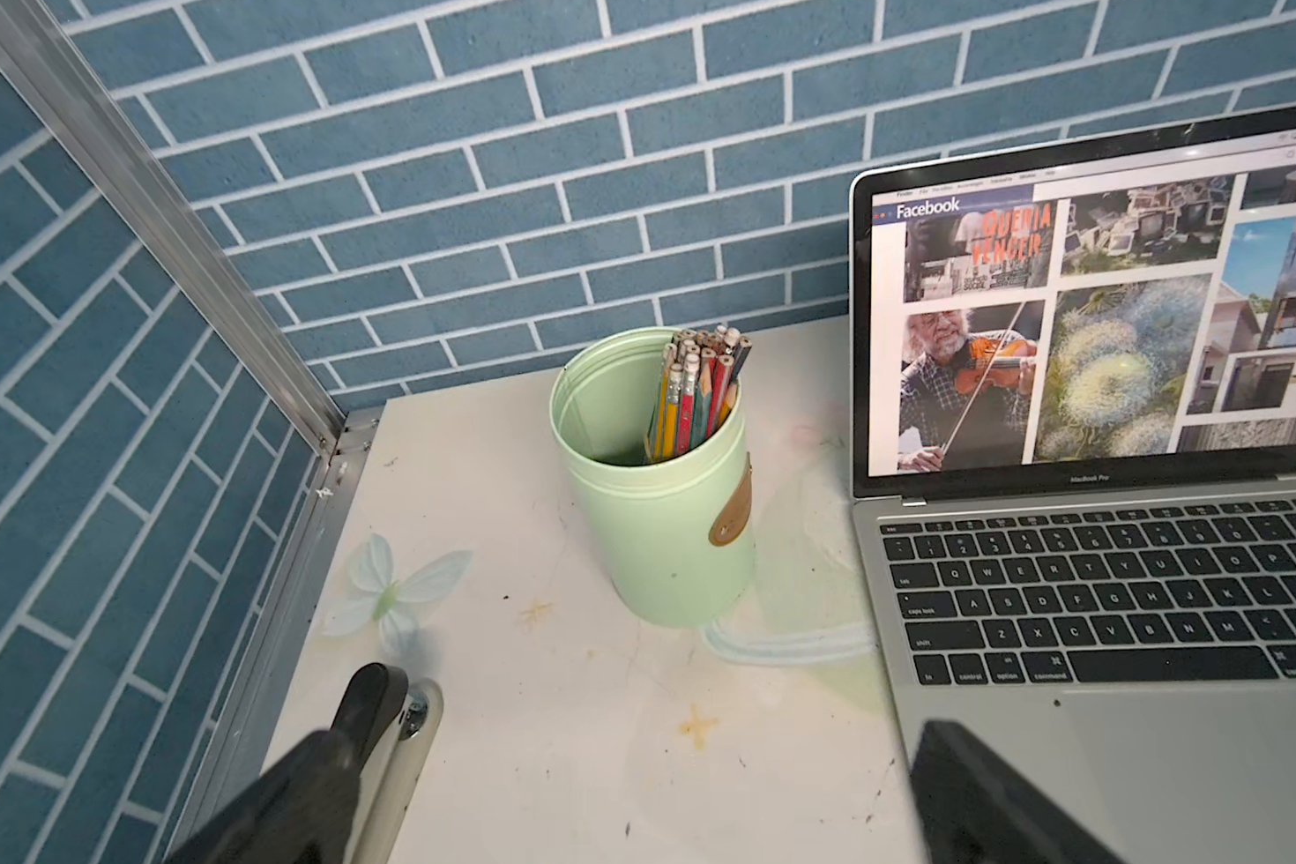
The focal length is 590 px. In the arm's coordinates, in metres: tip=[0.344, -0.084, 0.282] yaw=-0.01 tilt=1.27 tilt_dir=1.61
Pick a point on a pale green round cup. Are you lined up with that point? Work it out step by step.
Pale green round cup: pixel (650, 506)
Going straight down, the gripper lands: below the picture
Error right in the picture ≈ -0.016 m
Error up in the picture ≈ 0.152 m
Picture right, in the arm's axes = (cos(yaw), sin(yaw)) = (cos(-0.01), sin(-0.01)) = (1.000, -0.010)
Picture up, in the arm's axes = (-sin(yaw), cos(yaw)) = (0.010, 1.000)
Move = error right × picture right + error up × picture up = -0.016 × (1.000, -0.010) + 0.152 × (0.010, 1.000) = (-0.014, 0.152) m
New position = tip + move = (0.344, -0.084) + (-0.014, 0.152) = (0.330, 0.068) m
Distance to move = √((-0.014)² + 0.152²) = 0.153 m
Lined up (within 0.02 m)? 0.153 ≥ 0.02, so no
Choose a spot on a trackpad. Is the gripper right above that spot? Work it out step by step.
Trackpad: pixel (1255, 785)
Going straight down, the gripper lands: below the picture
Error right in the picture ≈ 0.258 m
Error up in the picture ≈ 0.048 m
Picture right, in the arm's axes = (cos(yaw), sin(yaw)) = (cos(-0.01), sin(-0.01)) = (1.000, -0.010)
Picture up, in the arm's axes = (-sin(yaw), cos(yaw)) = (0.010, 1.000)
Move = error right × picture right + error up × picture up = 0.258 × (1.000, -0.010) + 0.048 × (0.010, 1.000) = (0.258, 0.045) m
New position = tip + move = (0.344, -0.084) + (0.258, 0.045) = (0.602, -0.039) m
Distance to move = √(0.258² + 0.045²) = 0.262 m
Lined up (within 0.02 m)? 0.262 ≥ 0.02, so no
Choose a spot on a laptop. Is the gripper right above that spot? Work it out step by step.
Laptop: pixel (1161, 594)
Going straight down, the gripper lands: below the picture
Error right in the picture ≈ 0.267 m
Error up in the picture ≈ 0.138 m
Picture right, in the arm's axes = (cos(yaw), sin(yaw)) = (cos(-0.01), sin(-0.01)) = (1.000, -0.010)
Picture up, in the arm's axes = (-sin(yaw), cos(yaw)) = (0.010, 1.000)
Move = error right × picture right + error up × picture up = 0.267 × (1.000, -0.010) + 0.138 × (0.010, 1.000) = (0.268, 0.135) m
New position = tip + move = (0.344, -0.084) + (0.268, 0.135) = (0.612, 0.051) m
Distance to move = √(0.268² + 0.135²) = 0.300 m
Lined up (within 0.02 m)? 0.300 ≥ 0.02, so no
